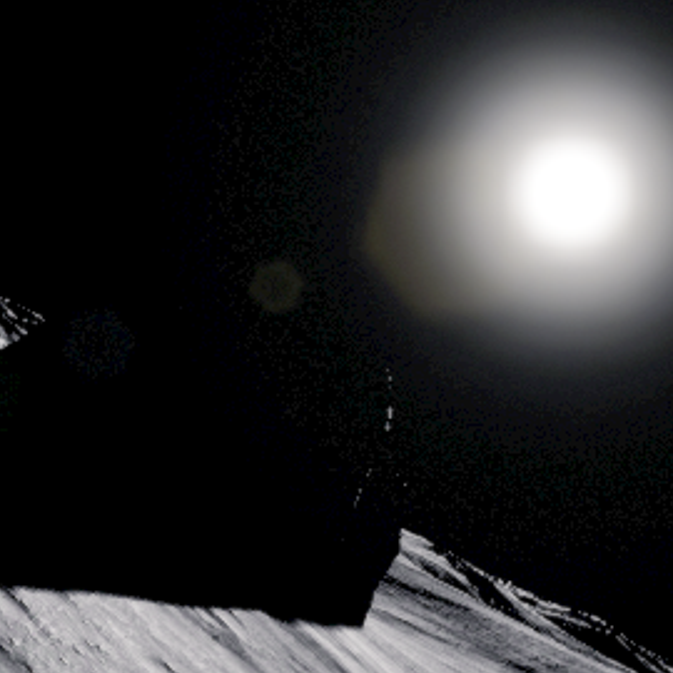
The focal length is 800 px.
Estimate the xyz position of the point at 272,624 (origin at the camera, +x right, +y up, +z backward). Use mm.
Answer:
(-1260, -5098, -14169)

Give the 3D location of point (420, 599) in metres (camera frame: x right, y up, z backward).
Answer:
(6.77, -24.53, -77.06)

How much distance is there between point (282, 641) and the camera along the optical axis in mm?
13147

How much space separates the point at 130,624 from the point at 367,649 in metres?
19.1

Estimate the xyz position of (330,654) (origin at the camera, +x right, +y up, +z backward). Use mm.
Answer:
(-322, -6698, -17119)

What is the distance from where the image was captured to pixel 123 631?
7026mm

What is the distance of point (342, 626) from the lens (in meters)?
25.7

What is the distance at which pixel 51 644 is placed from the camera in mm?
5361

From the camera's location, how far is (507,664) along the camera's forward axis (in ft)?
205

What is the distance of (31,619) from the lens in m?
5.48

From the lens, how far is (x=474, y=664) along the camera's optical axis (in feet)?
182

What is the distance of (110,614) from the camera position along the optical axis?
23.8ft

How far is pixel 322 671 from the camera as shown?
45.1 ft
